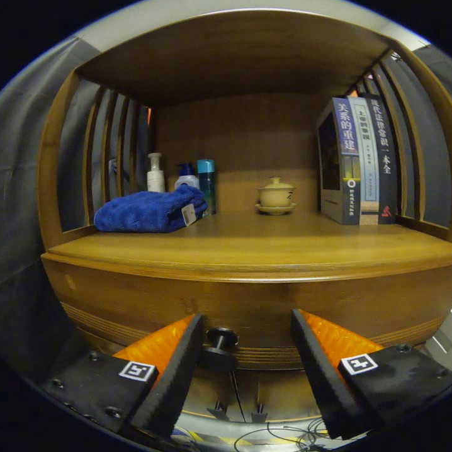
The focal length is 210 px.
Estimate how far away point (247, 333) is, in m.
0.154
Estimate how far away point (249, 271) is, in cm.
15.2
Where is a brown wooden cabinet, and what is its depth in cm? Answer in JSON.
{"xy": [120, 294], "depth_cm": 16.3}
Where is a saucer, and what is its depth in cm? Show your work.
Pixel: (275, 211)
Edge pixels: (257, 209), (293, 208)
Size in pixels = sqrt((293 - 257)^2 + (209 - 208)^2) = 36 px
Actual size: about 7.6 cm
Distance = focal length * actual size / size in pixels = 210 * 7.6 / 36 = 44.3 cm
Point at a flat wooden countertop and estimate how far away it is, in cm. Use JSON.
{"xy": [252, 247], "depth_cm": 20.2}
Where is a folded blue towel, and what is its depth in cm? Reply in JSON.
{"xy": [150, 212], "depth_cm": 27.8}
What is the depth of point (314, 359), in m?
0.082
